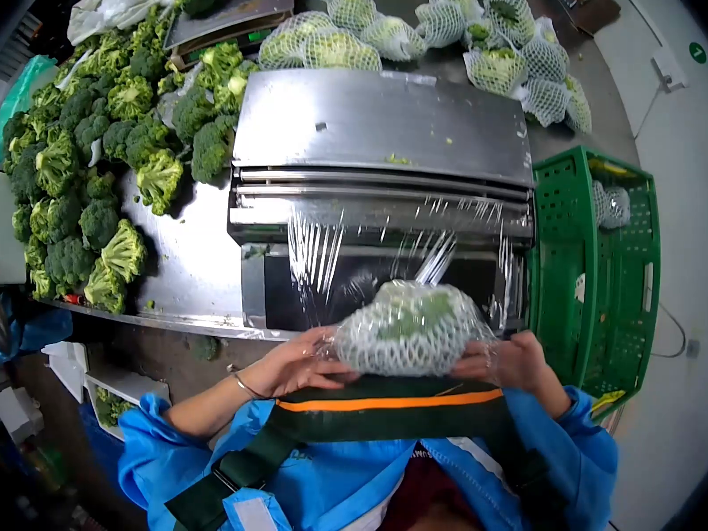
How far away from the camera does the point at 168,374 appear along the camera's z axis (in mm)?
1408

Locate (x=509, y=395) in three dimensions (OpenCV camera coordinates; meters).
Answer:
(0.158, 0.134, 0.222)

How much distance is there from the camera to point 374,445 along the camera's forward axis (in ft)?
0.645

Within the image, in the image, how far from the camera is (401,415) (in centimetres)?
21.9

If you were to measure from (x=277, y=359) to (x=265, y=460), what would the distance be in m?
0.116

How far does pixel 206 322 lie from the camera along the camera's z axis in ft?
1.722

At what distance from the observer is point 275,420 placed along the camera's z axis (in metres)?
0.206

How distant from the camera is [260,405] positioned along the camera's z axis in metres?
0.269

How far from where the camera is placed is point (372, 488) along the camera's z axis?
0.139 metres

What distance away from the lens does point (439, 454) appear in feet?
0.559

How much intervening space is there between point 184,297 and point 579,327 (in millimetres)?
830

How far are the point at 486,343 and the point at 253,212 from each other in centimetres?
35.8

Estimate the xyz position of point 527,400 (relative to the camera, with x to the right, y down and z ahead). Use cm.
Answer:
(17.4, 13.7, 20.8)

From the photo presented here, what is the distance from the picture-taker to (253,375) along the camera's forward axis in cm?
27.6

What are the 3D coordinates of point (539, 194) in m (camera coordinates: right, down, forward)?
(0.398, -0.148, 0.472)
